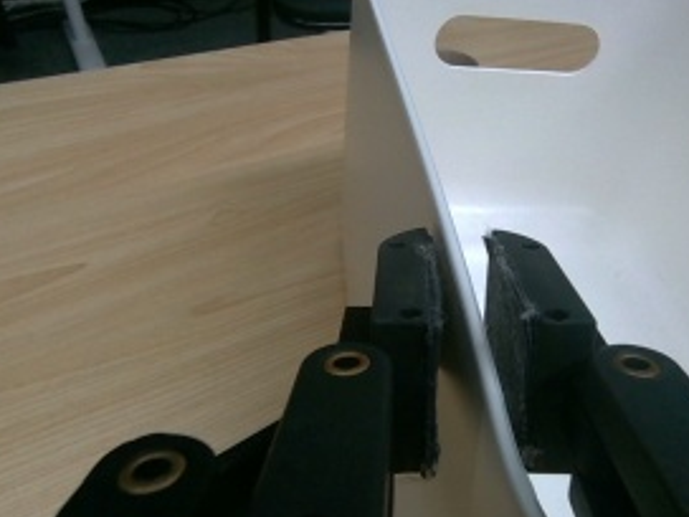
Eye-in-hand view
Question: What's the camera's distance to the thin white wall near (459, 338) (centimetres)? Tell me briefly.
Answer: About 8.5cm from the camera.

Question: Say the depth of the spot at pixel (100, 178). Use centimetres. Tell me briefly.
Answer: 33.4cm from the camera.

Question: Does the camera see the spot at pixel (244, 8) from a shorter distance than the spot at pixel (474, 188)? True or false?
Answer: False.

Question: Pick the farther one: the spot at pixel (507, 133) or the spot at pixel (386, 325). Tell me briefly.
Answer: The spot at pixel (507, 133), I'd say.

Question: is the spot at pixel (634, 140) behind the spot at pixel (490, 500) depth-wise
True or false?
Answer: True.

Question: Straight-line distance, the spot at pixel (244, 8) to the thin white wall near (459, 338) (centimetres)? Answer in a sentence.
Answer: I get 211.9cm.

